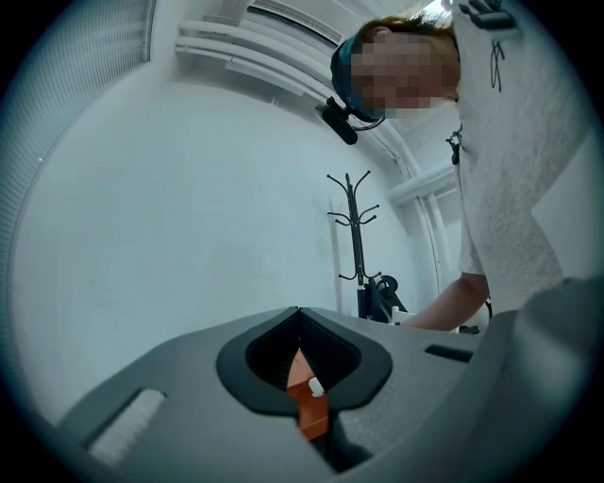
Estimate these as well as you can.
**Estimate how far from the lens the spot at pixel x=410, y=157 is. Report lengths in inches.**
around 55.0 in

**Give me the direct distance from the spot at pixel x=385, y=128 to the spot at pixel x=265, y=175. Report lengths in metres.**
around 1.729 m

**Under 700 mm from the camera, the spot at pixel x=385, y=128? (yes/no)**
no

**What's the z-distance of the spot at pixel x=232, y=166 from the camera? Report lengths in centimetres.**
around 75.2 cm

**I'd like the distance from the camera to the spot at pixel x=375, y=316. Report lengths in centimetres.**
around 67.9 cm

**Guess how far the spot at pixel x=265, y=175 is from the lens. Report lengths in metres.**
around 0.850 m

